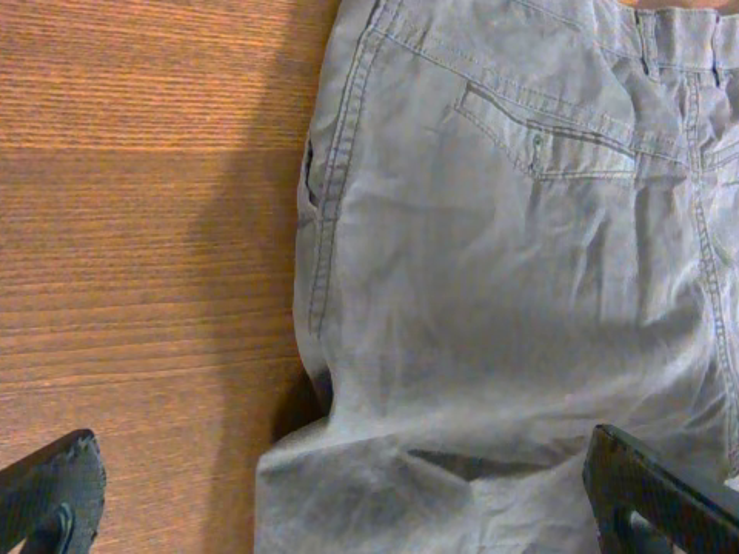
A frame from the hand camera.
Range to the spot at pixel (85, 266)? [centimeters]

21.5

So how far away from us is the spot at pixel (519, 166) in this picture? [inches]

11.4

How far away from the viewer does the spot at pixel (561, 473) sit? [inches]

11.6

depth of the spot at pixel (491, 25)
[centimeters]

28.5

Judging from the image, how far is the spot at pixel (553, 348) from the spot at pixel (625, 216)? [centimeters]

10.2

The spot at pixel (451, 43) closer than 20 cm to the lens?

No

